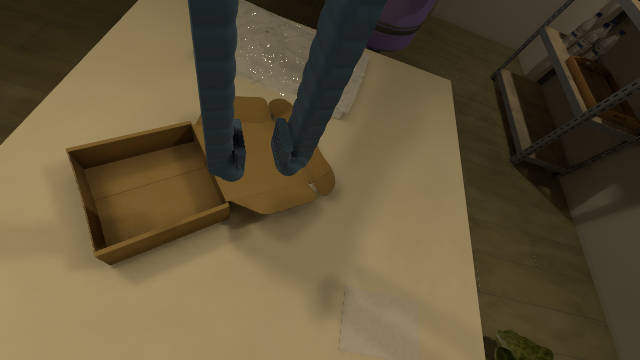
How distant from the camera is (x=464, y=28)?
2.637m

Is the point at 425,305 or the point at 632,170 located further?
the point at 632,170

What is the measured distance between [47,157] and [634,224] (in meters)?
2.378

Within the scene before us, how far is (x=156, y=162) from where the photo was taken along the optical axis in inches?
17.84

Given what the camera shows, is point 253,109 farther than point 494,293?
No

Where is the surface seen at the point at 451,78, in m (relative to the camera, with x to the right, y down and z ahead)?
(1.029, -0.794, 2.183)

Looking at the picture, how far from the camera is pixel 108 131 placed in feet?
1.503

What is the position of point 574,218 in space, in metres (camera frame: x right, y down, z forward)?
(1.640, 0.248, 1.798)

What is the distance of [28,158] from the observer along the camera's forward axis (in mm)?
407

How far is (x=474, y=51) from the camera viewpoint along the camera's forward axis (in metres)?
2.488

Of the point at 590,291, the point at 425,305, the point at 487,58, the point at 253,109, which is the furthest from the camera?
the point at 487,58

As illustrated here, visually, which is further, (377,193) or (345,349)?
(377,193)

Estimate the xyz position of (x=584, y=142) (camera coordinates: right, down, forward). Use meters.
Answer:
(1.772, -0.251, 1.869)

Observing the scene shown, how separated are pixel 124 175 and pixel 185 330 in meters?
0.248

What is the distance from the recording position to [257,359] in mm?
370

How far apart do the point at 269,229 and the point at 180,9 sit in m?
0.555

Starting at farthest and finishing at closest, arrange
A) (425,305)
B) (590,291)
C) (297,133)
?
(590,291) > (425,305) > (297,133)

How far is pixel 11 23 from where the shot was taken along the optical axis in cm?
134.5

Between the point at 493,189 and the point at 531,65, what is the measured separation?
155.0 centimetres

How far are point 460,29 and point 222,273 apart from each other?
3.060 meters

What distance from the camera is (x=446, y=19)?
102.17 inches

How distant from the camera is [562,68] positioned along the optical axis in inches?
67.62

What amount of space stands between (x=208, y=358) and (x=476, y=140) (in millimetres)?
2039
